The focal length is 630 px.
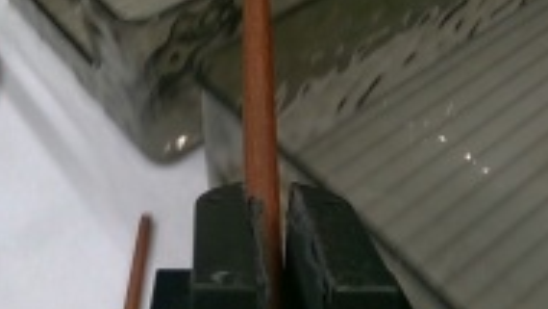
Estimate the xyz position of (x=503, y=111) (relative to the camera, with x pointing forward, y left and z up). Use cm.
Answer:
(28.1, -9.7, 1.8)

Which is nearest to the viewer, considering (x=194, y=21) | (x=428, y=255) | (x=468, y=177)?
(x=194, y=21)

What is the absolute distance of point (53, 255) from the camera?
231 mm

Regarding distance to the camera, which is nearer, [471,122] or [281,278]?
[281,278]

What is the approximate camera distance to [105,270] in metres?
0.227

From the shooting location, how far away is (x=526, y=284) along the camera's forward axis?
0.229m

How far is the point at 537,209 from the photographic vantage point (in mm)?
250

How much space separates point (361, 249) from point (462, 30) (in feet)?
0.788

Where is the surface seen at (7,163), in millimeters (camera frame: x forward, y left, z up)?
(258, 115, -4)

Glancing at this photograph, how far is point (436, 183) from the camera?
256mm

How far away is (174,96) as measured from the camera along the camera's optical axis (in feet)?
0.765

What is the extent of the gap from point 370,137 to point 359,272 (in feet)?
0.646

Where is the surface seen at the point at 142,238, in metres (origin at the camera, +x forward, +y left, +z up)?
(0.235, 0.051, -0.032)

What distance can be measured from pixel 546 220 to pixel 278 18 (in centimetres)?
12.8

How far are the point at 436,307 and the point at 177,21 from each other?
0.400ft

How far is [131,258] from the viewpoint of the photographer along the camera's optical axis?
0.231m

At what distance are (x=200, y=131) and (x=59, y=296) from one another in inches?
3.39

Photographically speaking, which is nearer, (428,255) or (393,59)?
(428,255)

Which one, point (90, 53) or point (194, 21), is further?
point (90, 53)

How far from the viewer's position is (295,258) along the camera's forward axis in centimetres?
8.8

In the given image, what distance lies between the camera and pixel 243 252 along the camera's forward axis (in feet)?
0.264

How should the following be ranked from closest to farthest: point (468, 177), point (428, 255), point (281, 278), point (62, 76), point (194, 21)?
point (281, 278)
point (194, 21)
point (428, 255)
point (468, 177)
point (62, 76)
